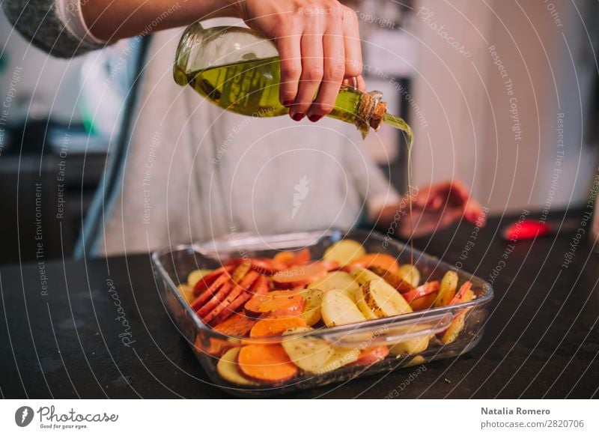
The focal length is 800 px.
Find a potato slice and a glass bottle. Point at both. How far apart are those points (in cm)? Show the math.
Potato slice: at (384, 299), depth: about 77.6 cm
Glass bottle: at (258, 79), depth: about 82.8 cm
Gap in the image plane: about 25.7 cm
Depth gap = 82.8 - 77.6 = 5.2 cm
Straight-line distance = sqrt(gap in the image plane^2 + depth gap^2) = sqrt(25.7^2 + 5.2^2) = 26.2 cm
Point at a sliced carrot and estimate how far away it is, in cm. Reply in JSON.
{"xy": [274, 303], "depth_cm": 77.2}
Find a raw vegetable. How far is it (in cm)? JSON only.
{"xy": [266, 363], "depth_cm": 70.0}
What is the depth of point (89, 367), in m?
0.774
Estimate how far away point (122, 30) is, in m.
0.921
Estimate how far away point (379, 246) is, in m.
1.025
